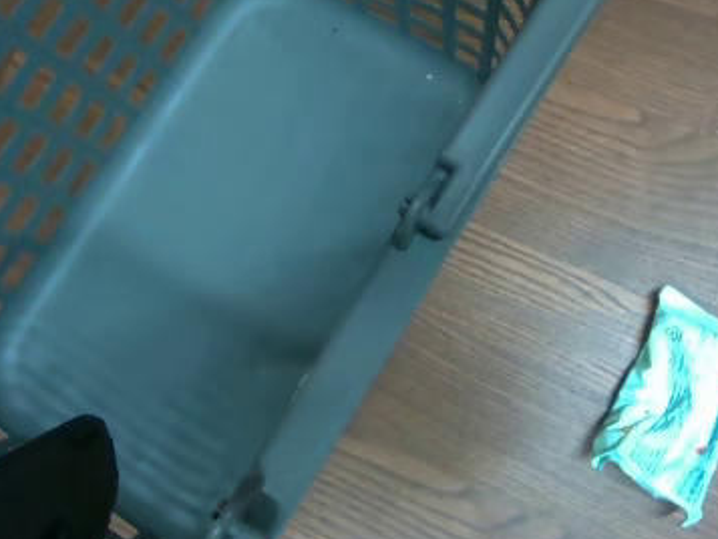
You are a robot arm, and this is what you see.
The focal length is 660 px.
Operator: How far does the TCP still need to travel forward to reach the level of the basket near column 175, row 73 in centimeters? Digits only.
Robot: 39.6
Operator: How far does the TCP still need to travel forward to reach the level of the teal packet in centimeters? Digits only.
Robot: 25.3
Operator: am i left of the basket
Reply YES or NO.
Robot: NO
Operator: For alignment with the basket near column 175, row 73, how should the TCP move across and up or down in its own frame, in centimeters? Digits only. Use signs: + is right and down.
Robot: [-19.4, 3.6]
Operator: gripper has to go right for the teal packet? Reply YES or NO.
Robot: YES
